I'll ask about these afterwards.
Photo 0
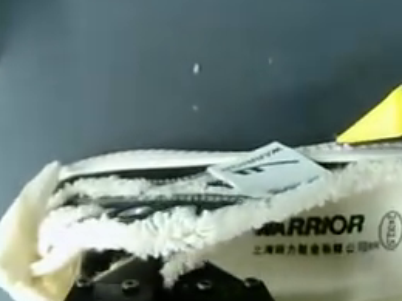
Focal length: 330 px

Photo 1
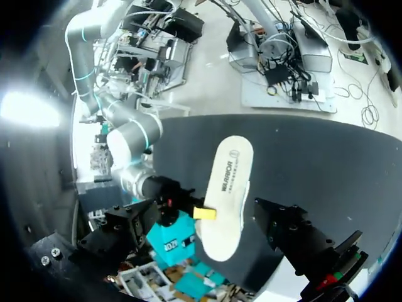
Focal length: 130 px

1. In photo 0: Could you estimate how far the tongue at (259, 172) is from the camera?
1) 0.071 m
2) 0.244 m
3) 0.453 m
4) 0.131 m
4) 0.131 m
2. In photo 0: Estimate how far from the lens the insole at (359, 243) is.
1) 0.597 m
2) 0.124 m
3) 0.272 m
2) 0.124 m
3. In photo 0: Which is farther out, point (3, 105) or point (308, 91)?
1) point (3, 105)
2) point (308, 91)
1) point (3, 105)
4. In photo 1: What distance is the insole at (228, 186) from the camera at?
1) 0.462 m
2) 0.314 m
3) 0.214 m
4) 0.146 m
3) 0.214 m
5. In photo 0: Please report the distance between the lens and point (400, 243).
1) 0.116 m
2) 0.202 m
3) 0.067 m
1) 0.116 m
